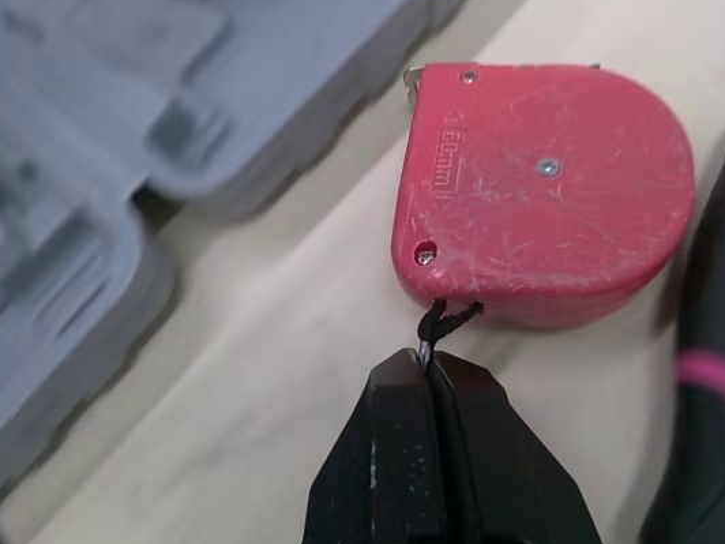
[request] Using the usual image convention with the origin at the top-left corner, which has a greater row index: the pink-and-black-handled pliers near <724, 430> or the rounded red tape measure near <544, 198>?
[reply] the pink-and-black-handled pliers
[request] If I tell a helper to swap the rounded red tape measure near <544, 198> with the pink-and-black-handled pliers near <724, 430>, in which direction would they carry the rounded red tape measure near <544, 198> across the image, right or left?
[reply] right
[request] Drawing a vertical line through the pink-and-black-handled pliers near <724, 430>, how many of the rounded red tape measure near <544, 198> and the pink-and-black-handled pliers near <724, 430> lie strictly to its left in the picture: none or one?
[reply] one
